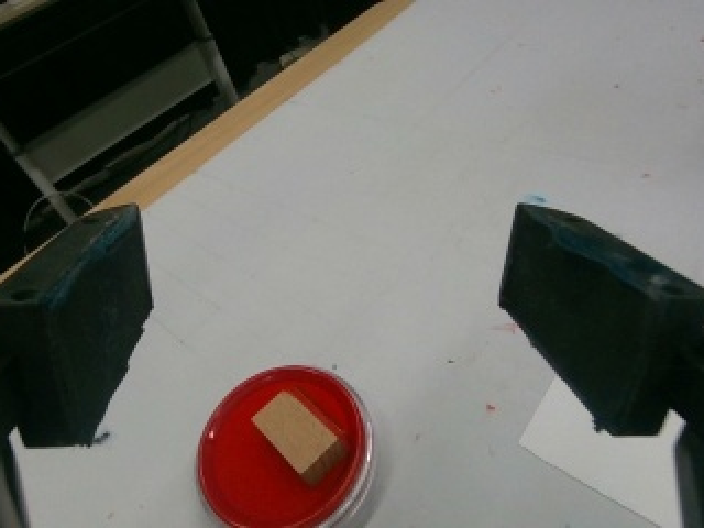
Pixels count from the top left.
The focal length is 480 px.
Guess how far the small tan wooden block stamp at pixel [295, 427] is from the lens.
1. 11.1 cm
2. 19.1 cm
-> 2.
Jaw opening for the small tan wooden block stamp at pixel [295, 427]?
-> 2.2 cm
The length of the small tan wooden block stamp at pixel [295, 427] is what?
1. 1.6 cm
2. 3.5 cm
-> 2.
